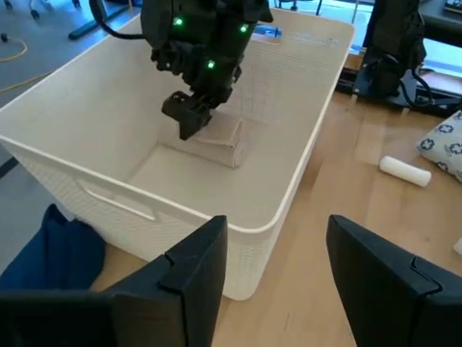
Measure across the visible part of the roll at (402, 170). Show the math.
Physical span ≈ 8.2 cm
Edges: (381, 162), (429, 180)
Span in pixels = √((429 − 381)² + (180 − 162)²) = 51 px
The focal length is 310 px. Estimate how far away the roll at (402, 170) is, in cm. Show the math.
Distance from the camera = focal length × physical span ÷ span in pixels = 310 × 8.2 ÷ 51 = 49.8 cm
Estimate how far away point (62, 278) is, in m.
0.356
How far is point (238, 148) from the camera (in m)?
0.524
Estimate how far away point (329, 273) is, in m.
0.434
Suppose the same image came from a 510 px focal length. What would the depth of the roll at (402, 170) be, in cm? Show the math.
Distance from the camera = focal length × physical span ÷ span in pixels = 510 × 8.2 ÷ 51 = 82.0 cm
